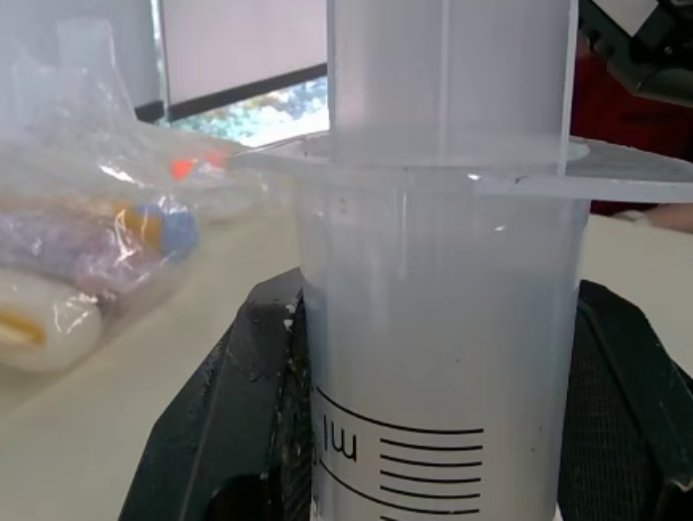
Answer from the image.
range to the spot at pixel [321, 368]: 80 millimetres.
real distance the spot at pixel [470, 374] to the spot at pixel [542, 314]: 11 millimetres.
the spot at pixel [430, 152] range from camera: 69 millimetres.
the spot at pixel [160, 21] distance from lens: 833 millimetres.
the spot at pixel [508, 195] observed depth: 67 millimetres.
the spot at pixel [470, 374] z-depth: 72 millimetres.
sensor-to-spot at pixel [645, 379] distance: 68 millimetres.
